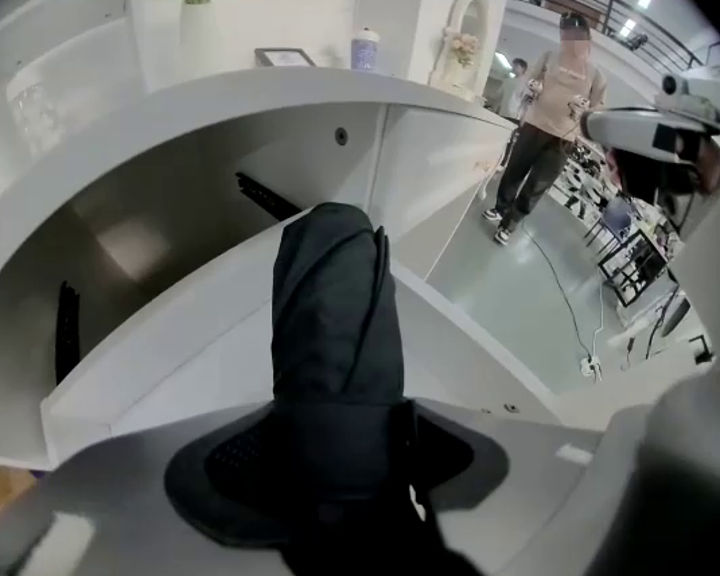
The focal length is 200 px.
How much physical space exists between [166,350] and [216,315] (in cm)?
6.0

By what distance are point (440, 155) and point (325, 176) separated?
0.13 metres

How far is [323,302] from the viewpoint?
3.73 inches

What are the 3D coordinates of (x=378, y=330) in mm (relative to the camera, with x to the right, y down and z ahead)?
(10, 22, 103)

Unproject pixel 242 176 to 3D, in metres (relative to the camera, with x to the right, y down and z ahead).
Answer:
(-0.212, -0.211, 0.318)

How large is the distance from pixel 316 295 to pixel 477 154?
387 mm

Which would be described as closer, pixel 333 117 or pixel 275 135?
pixel 333 117

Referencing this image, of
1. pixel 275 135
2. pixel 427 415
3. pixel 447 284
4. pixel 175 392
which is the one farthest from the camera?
pixel 447 284

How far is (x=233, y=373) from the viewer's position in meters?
0.17

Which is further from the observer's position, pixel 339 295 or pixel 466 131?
pixel 466 131

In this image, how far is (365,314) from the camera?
104mm

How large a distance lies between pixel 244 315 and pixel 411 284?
0.576 ft

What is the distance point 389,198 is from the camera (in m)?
0.18

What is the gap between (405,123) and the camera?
127 millimetres

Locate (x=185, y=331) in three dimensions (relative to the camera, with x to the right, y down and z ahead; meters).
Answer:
(-0.162, 0.039, 0.146)

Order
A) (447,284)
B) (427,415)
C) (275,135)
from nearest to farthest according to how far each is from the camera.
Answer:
(427,415) → (275,135) → (447,284)

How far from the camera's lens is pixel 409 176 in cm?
18.2

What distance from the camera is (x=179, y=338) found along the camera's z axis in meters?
0.14

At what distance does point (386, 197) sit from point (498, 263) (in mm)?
1323

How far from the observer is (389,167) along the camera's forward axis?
0.15 m

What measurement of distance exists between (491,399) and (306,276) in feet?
0.60

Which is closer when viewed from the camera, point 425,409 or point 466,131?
point 425,409

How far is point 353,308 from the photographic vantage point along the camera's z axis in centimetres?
10.0
